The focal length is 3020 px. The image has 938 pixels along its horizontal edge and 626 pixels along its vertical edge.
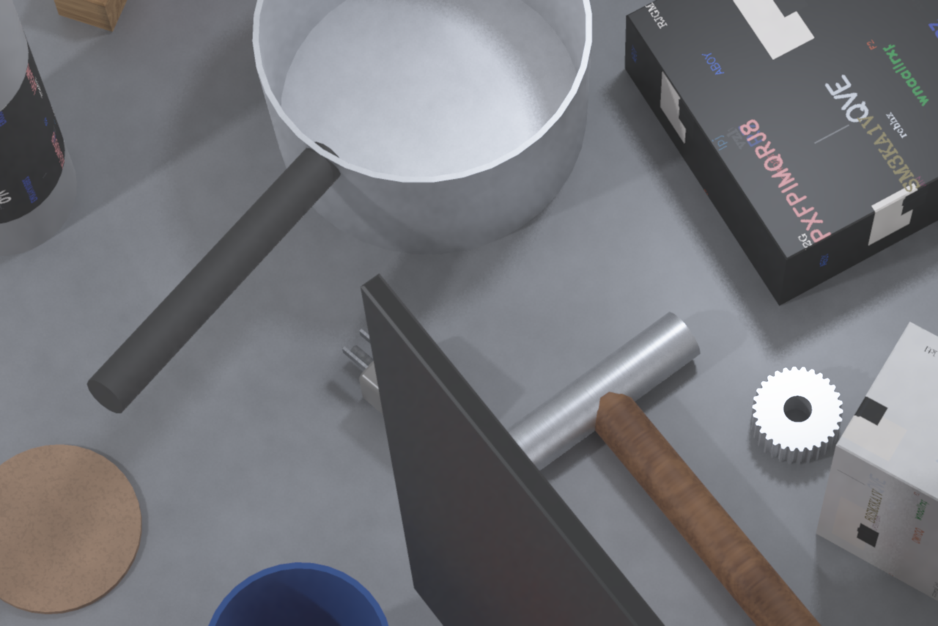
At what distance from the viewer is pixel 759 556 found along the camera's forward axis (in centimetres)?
147.6

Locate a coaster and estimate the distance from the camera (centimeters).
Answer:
(64,528), 151.2 centimeters

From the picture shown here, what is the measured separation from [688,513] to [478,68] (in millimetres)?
277

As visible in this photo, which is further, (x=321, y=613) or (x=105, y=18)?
(x=105, y=18)

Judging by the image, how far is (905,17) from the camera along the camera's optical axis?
1540 millimetres

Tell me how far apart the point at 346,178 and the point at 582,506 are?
0.20 m

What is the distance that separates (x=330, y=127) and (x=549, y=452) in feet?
0.72

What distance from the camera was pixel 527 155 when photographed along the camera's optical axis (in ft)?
4.89

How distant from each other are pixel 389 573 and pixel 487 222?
186mm

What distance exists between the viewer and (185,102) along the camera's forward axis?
160.4 centimetres

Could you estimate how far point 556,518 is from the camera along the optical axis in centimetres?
98.6

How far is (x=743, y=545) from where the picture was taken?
1476 mm

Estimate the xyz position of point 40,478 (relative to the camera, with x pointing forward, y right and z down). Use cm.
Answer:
(152.3, -21.6, 8.3)

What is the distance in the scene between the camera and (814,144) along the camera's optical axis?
151.5 cm

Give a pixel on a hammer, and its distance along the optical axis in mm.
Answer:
(659,463), 1492 mm

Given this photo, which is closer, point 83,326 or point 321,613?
point 321,613

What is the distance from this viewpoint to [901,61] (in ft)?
5.02

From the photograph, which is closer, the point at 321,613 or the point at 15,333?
the point at 321,613

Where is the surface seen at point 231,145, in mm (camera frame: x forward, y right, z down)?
(1594, -125, -88)
